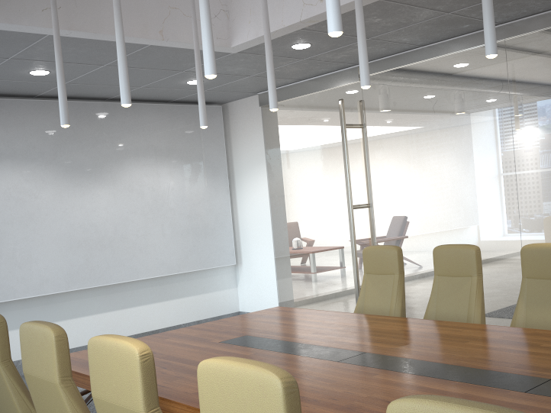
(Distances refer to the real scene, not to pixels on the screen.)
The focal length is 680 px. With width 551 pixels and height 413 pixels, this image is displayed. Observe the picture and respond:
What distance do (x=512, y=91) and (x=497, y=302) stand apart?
2244 millimetres

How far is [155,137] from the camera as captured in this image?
9.74 metres

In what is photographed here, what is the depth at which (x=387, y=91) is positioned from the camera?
8.18m

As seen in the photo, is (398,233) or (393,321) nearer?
(393,321)

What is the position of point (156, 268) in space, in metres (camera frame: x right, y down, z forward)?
(-1.68, 0.88, 9.63)

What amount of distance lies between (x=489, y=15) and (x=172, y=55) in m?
3.93

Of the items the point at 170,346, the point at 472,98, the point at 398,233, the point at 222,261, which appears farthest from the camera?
the point at 222,261

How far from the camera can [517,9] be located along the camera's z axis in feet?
21.0

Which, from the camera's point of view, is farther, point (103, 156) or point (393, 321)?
point (103, 156)

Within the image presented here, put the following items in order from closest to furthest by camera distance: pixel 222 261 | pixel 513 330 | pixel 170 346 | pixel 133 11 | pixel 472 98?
pixel 513 330
pixel 170 346
pixel 133 11
pixel 472 98
pixel 222 261

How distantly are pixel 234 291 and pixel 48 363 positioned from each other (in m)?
7.64

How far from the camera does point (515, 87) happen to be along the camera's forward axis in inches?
272

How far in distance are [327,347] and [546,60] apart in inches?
157

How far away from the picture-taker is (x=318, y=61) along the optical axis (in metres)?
8.05

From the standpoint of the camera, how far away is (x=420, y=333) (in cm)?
463

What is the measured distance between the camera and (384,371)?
3.73m

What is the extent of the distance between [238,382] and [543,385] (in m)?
1.84

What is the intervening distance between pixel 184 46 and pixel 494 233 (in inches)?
149

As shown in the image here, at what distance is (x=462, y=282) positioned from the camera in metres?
5.46

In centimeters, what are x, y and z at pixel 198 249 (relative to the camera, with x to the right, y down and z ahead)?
(-114, 64, 1011)

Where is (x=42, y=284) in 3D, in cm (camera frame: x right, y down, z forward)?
(-293, 98, 856)

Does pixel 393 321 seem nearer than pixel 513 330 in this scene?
No

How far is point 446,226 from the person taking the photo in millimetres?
7662
